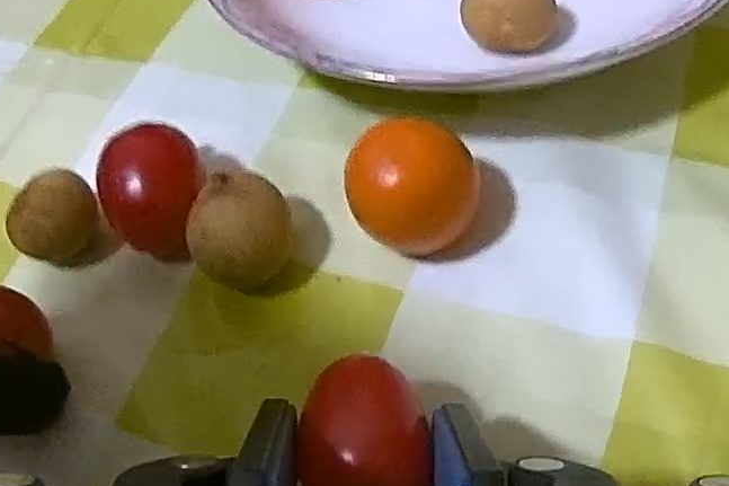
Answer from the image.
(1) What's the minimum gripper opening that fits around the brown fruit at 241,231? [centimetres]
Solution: 2.7 cm
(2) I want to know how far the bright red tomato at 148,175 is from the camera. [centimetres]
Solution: 21.2 cm
